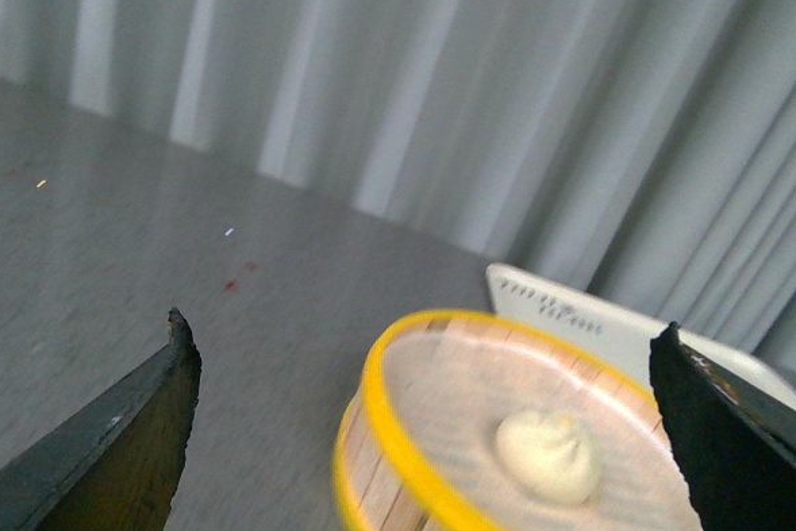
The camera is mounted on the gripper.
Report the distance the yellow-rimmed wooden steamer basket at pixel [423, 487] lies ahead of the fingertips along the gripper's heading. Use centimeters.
6.3 cm
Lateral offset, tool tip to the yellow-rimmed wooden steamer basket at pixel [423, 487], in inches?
Right 0.5 in
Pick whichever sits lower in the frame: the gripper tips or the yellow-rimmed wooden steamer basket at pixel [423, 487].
The yellow-rimmed wooden steamer basket at pixel [423, 487]
